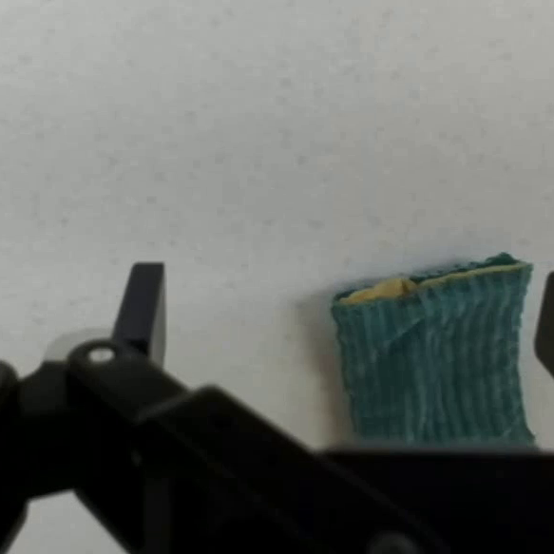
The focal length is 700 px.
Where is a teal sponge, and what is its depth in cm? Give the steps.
Location: (431, 324)
Edges: (340, 352), (518, 349)
Size in pixels = sqrt((518 - 340)^2 + (352 - 349)^2) = 178 px
Real size: about 7.4 cm
Depth = focal length * real size / size in pixels = 700 * 7.4 / 178 = 29.1 cm
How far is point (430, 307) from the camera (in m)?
0.27
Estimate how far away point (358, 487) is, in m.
0.08
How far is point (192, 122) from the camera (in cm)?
27.6
